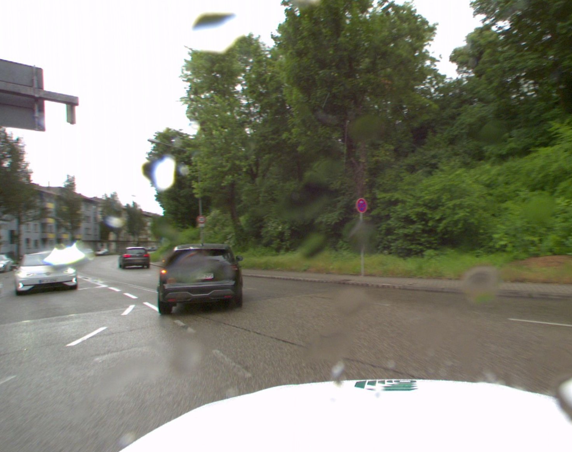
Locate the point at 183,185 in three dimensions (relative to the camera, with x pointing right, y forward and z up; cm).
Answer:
(-1290, 5595, 534)

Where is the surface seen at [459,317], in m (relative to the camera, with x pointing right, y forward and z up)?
(3.26, 6.56, -1.72)

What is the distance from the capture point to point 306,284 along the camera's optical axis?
14607 mm

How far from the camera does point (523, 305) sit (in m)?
7.35

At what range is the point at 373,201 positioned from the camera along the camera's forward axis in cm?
2214

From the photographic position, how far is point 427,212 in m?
15.8

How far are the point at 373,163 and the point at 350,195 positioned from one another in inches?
159

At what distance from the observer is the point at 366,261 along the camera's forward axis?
17020 millimetres

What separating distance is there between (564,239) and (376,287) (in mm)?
7713

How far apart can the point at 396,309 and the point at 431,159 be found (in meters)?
23.7

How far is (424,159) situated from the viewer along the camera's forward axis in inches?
1116

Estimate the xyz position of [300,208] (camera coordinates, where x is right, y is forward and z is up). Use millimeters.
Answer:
(1147, 25637, 1155)

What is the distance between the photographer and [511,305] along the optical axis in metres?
7.52

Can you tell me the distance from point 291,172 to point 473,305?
118ft

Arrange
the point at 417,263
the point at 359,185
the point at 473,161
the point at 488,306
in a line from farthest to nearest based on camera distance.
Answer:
the point at 473,161 → the point at 359,185 → the point at 417,263 → the point at 488,306

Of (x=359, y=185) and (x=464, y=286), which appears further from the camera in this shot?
(x=359, y=185)

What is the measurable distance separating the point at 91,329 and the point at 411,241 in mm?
12632

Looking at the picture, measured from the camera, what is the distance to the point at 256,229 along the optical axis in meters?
32.3

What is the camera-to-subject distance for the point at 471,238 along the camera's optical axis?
50.0ft

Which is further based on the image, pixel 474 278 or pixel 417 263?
pixel 417 263

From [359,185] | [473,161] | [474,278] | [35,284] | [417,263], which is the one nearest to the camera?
[474,278]

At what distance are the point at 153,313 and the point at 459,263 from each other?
10091 mm

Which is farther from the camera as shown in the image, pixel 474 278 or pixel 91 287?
pixel 91 287
